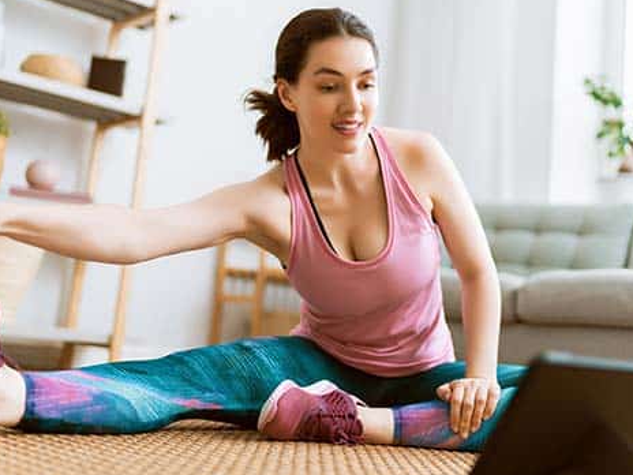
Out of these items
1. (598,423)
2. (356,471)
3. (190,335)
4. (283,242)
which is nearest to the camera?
(598,423)

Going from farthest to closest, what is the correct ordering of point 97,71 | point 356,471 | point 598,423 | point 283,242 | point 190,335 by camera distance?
point 190,335 > point 97,71 > point 283,242 > point 356,471 > point 598,423

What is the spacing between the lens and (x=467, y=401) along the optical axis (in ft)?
3.76

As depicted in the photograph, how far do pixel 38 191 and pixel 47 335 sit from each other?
44 centimetres

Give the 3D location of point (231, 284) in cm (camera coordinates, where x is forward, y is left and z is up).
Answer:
(344, 35, -20)

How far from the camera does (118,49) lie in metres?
3.06

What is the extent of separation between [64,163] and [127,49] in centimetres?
52

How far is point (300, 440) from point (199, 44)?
247cm

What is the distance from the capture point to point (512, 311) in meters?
2.55

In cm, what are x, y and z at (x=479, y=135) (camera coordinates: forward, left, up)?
(384, -76, 47)

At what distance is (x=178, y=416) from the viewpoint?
1.21m

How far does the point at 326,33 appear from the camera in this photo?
1251 millimetres

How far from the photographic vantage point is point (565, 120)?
12.1 ft

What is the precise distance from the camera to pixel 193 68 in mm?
3343

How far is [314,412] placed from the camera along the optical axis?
117 centimetres

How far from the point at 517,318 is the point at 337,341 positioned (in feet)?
4.29

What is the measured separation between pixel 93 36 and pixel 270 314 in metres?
1.31

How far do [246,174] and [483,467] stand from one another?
2933 mm

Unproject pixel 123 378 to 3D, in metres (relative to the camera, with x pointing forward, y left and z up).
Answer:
(1.18, 0.27, -0.20)

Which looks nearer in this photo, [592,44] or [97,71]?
[97,71]

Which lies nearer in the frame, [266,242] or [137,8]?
[266,242]

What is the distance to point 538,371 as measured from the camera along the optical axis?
58 cm

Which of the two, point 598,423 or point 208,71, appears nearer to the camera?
point 598,423
